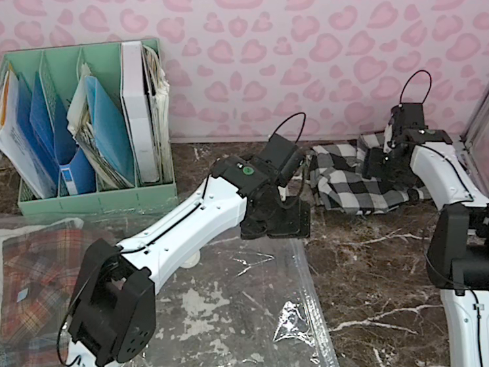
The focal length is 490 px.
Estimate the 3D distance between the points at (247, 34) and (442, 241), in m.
0.594
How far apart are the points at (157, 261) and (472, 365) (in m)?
0.470
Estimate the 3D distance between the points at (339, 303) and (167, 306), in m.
0.336
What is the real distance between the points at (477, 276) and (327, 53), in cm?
58.5
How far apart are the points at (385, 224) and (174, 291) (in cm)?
48.4
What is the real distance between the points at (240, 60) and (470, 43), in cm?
50.3
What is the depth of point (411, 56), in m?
1.097
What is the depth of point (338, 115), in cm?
122.8
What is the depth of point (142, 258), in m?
0.562
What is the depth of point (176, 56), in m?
1.097
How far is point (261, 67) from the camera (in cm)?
112.1
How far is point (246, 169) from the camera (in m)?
0.678
